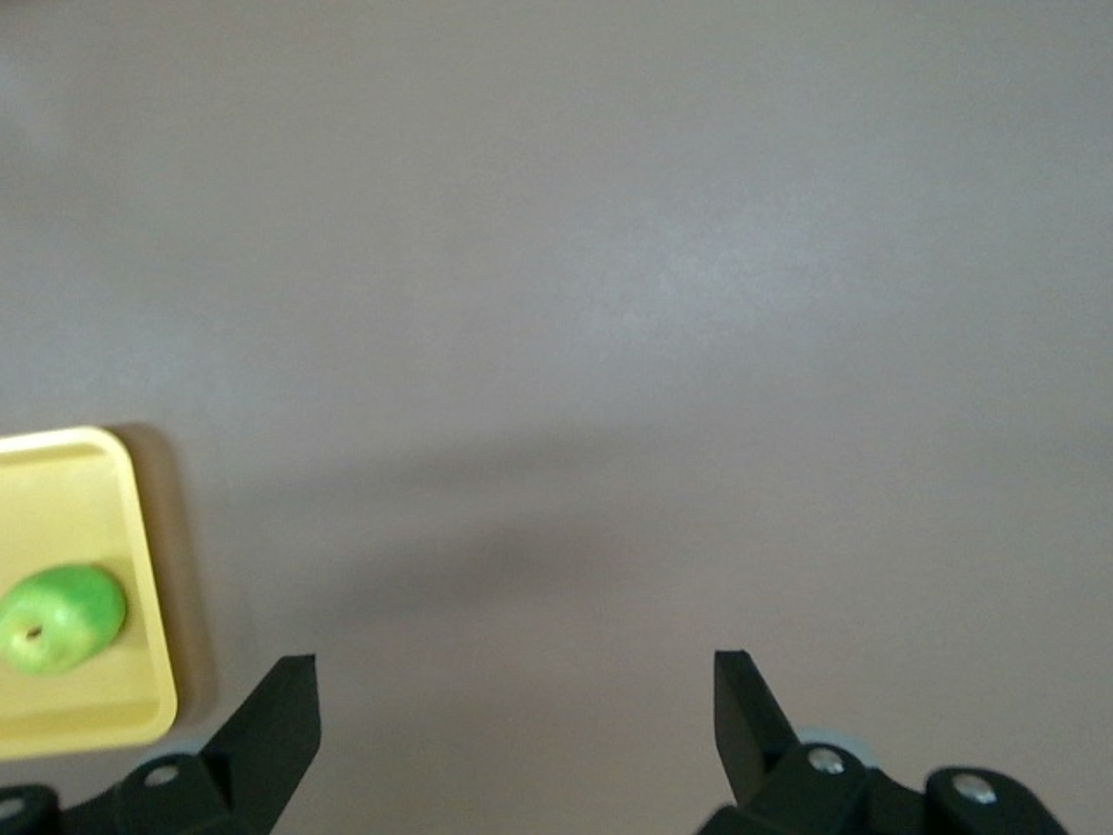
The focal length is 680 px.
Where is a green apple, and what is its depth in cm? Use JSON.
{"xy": [63, 613], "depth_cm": 50.2}
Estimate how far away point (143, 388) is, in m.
0.549
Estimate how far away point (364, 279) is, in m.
0.528
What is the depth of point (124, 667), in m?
0.571
